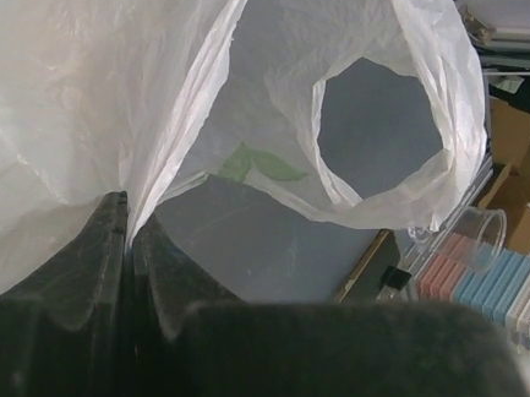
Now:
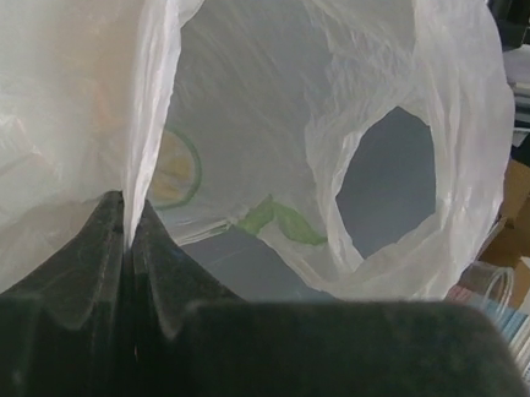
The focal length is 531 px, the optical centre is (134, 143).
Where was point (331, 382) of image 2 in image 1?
on the gripper
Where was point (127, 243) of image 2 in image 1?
on the gripper
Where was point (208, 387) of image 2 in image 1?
on the gripper
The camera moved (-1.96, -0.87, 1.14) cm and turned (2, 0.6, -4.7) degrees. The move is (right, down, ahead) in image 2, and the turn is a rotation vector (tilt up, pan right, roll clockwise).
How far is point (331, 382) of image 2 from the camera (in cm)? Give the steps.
Same point in image 1: it moves with the camera, so can't triangulate
Estimated depth ≈ 3.0 cm
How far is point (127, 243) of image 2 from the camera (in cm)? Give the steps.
Same point in image 1: it moves with the camera, so can't triangulate
Estimated depth ≈ 10.7 cm
